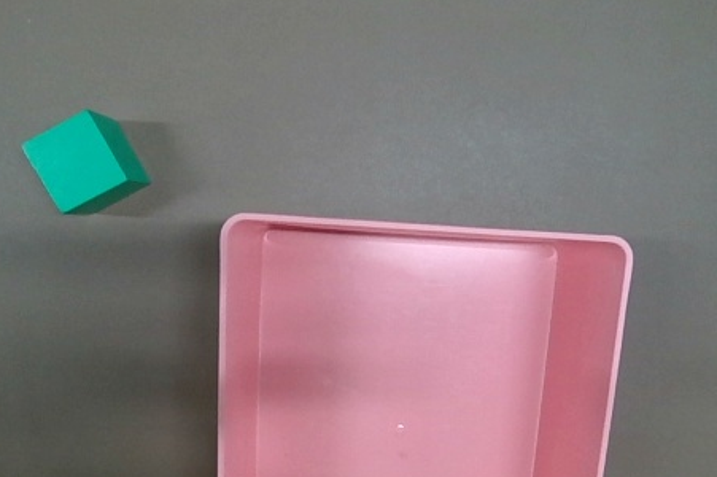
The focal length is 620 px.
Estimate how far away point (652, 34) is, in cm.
43.3
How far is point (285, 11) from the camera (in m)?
0.42
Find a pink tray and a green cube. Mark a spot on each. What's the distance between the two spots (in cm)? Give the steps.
Pink tray: pixel (417, 374), depth ≈ 46.9 cm
Green cube: pixel (85, 161), depth ≈ 38.5 cm
Gap in the image plane ≈ 25.7 cm
Depth gap = 46.9 − 38.5 = 8.4 cm
Straight-line distance = √(gap in the image plane² + depth gap²) = √(25.7² + 8.4²) = 27.0 cm
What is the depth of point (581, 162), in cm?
44.7
